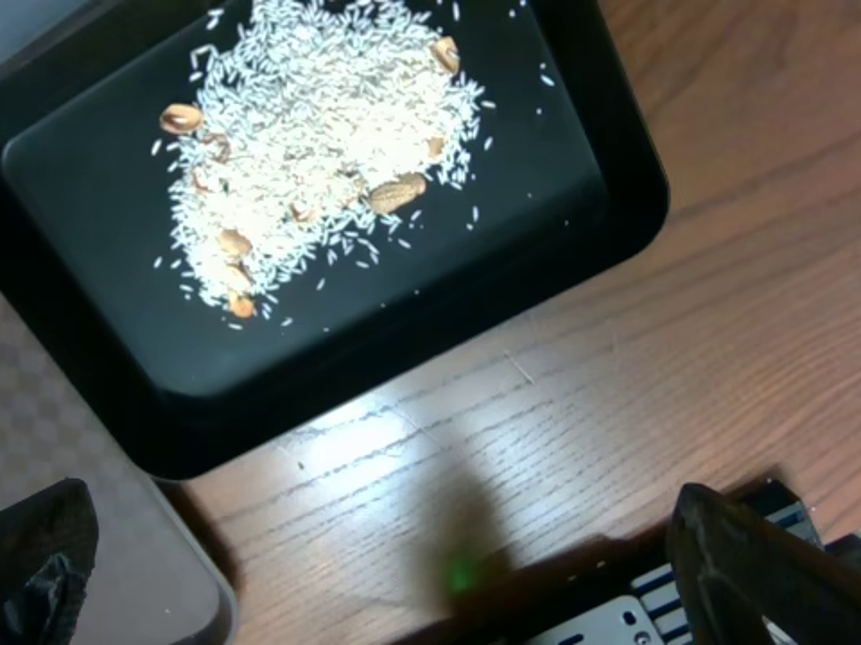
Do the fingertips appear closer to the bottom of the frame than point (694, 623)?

no

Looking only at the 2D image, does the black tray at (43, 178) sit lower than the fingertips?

no

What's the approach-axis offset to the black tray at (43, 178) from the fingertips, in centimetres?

20.3cm

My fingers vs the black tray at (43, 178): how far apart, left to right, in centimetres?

left by 15.8cm

